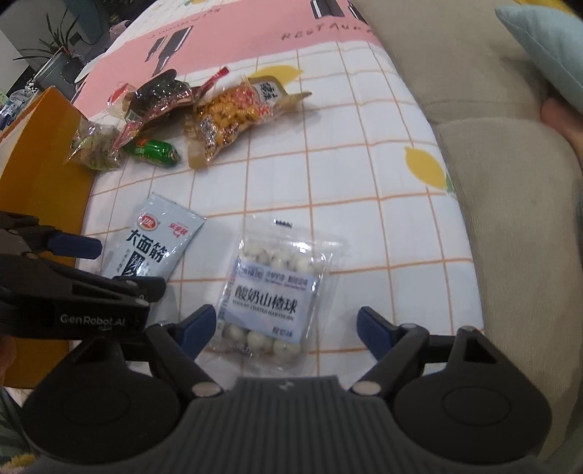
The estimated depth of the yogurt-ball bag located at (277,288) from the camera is 16 cm.
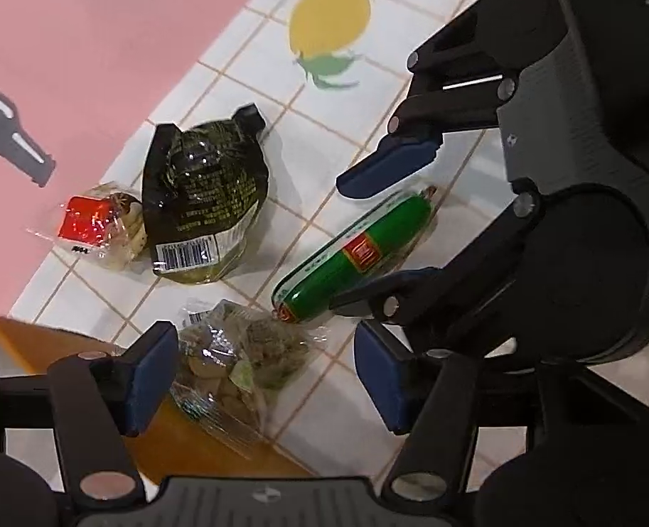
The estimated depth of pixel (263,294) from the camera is 25 cm.
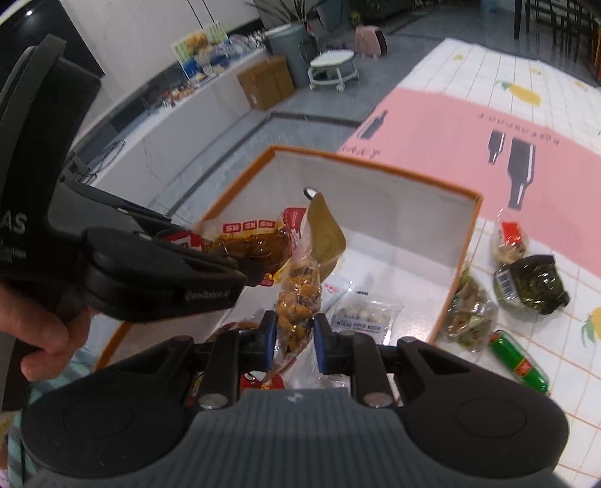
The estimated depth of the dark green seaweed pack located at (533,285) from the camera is 20 cm.
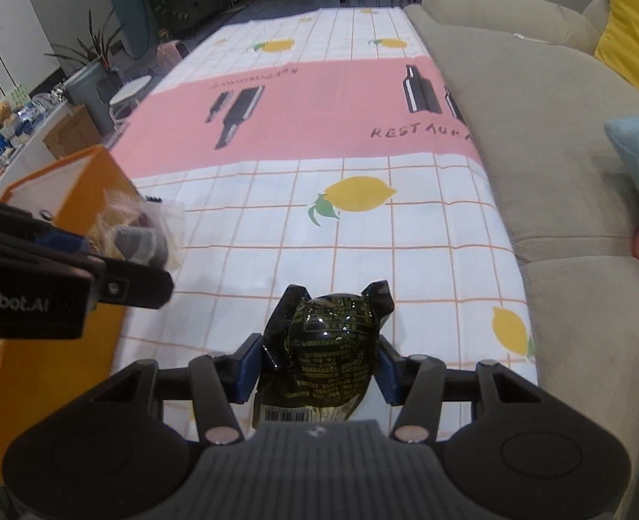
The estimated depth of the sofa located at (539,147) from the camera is 32 cm.
